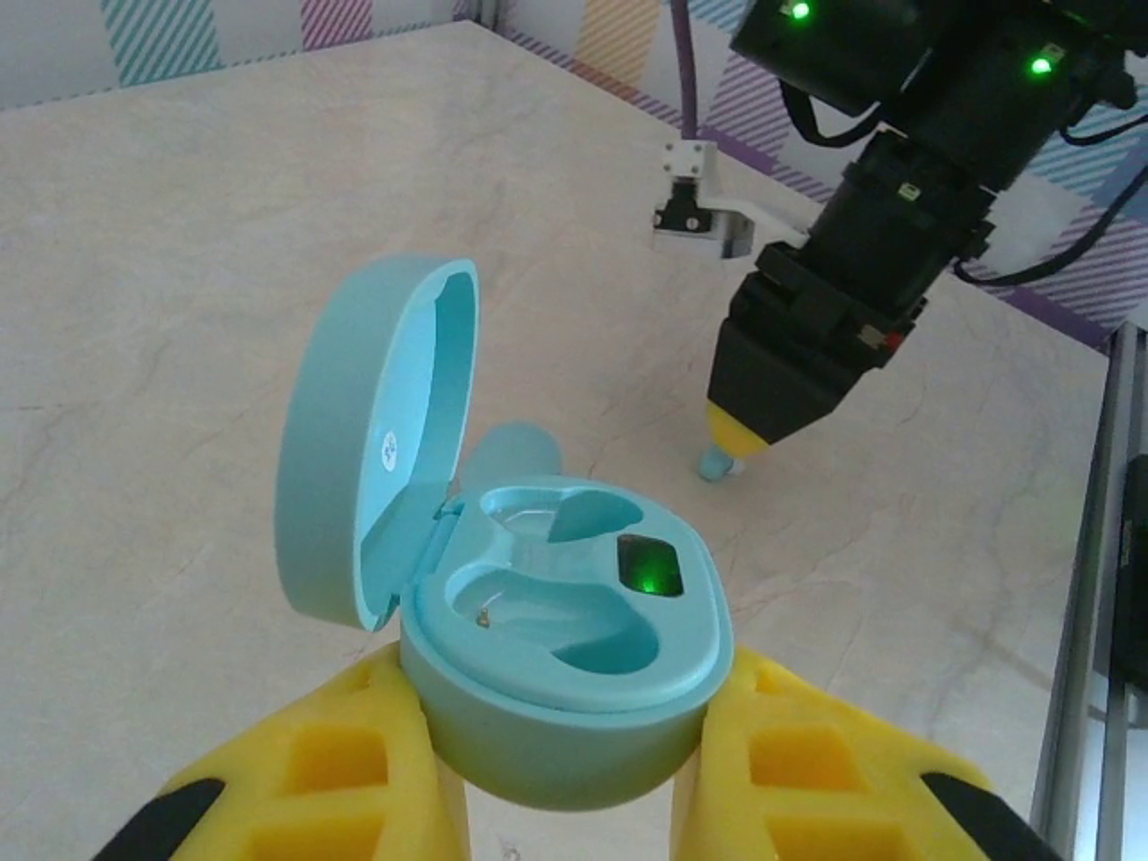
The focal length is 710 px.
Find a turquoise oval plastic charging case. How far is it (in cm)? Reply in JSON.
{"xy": [567, 635], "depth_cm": 8.2}
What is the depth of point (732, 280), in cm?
52.4
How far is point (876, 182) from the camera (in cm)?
27.6
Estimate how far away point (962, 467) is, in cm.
43.6
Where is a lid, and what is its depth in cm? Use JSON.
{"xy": [381, 402], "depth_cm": 6.6}
